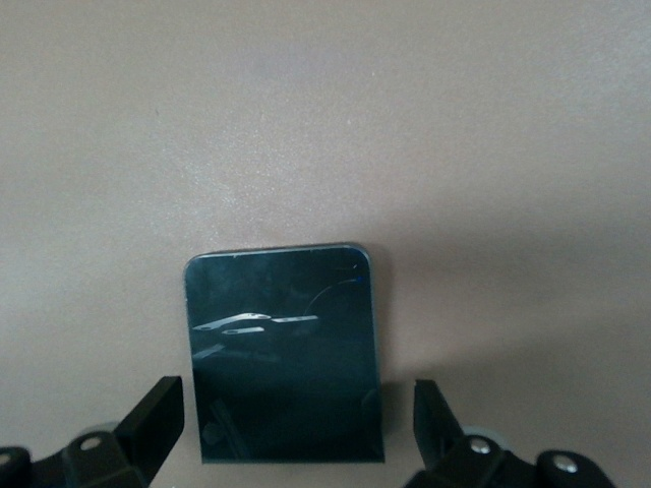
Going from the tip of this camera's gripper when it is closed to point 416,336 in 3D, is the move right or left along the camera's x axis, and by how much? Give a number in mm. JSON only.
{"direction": "right", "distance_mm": 46}

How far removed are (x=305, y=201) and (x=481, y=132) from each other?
74 millimetres

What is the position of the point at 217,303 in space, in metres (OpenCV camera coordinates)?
(-0.043, 0.023, 0.153)

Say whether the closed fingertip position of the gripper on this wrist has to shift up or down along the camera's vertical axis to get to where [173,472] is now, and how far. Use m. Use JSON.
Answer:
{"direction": "down", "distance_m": 0.039}

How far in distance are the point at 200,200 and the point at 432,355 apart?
0.114m

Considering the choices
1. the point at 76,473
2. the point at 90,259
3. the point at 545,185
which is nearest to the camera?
the point at 76,473

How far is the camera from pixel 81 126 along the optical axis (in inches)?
6.71

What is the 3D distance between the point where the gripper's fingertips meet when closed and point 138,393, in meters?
0.073

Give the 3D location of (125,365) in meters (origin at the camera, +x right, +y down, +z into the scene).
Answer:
(-0.089, 0.053, 0.172)

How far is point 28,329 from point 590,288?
0.781ft

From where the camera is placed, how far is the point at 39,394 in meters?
0.177

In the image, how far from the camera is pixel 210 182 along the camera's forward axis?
16.5cm

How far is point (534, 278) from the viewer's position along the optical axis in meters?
0.151

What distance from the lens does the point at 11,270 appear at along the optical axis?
177 mm

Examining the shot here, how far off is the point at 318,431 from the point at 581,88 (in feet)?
0.535

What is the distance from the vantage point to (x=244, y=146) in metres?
0.162

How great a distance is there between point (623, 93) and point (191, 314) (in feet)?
0.602

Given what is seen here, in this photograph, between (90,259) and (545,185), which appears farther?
(90,259)

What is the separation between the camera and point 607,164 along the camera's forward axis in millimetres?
146

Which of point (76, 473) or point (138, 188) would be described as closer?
point (76, 473)

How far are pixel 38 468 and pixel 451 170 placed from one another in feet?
0.526

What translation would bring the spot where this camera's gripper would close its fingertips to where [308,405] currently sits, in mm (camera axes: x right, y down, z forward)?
(3, 1, -14)

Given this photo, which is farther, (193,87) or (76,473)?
(193,87)

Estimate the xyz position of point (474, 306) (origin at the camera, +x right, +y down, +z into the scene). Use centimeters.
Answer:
(5.7, 2.4, 15.4)

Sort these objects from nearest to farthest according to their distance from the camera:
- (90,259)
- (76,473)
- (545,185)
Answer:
(76,473) → (545,185) → (90,259)

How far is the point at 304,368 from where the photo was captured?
15.0 centimetres

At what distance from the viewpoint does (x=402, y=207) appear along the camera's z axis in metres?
0.156
